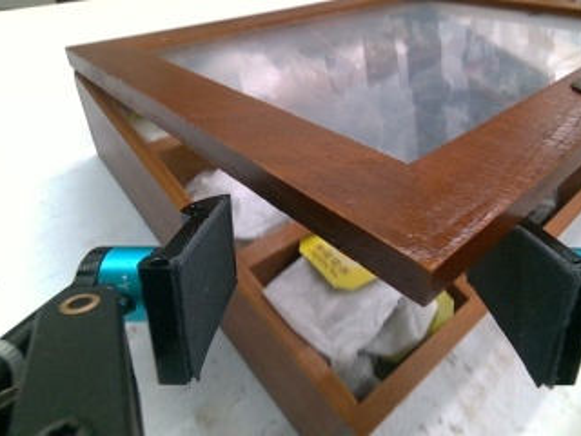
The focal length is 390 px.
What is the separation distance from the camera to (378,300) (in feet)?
0.42

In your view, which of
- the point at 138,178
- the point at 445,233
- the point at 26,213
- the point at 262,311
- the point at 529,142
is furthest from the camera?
the point at 26,213

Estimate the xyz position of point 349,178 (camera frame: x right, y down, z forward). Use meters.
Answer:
(0.012, -0.008, 0.080)

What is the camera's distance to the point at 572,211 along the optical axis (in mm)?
171

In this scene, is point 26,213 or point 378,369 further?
point 26,213

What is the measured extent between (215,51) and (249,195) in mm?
94

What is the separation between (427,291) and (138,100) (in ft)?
0.37

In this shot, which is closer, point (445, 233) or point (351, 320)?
point (445, 233)

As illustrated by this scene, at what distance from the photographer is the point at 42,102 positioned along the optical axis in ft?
0.81

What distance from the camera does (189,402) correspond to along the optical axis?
150 millimetres

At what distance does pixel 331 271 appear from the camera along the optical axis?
0.13 meters

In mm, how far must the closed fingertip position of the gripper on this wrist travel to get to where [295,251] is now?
34

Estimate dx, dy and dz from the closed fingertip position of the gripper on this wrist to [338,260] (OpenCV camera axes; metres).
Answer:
(-0.001, 0.008, 0.023)

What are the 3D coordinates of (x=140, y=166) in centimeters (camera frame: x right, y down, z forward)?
(-5.8, -2.0, 15.8)

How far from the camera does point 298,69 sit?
17.8cm

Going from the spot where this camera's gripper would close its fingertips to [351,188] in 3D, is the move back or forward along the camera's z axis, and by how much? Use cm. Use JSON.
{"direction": "back", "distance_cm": 3.4}

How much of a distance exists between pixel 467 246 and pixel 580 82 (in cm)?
10.4

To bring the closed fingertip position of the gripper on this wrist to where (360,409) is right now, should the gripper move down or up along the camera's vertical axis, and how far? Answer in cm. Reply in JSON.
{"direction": "down", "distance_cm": 4.6}

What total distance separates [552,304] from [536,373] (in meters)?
0.02

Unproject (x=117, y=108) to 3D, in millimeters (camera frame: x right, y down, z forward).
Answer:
(-74, -47, 173)

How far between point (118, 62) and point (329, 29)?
0.12 meters

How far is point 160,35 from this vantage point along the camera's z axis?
0.20 m

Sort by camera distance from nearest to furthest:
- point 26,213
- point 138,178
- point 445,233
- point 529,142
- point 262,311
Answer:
point 445,233
point 529,142
point 262,311
point 138,178
point 26,213

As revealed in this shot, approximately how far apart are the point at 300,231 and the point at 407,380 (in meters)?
0.06

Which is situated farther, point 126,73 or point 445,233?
point 126,73

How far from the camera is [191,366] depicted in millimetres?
79

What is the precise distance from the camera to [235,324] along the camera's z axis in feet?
0.48
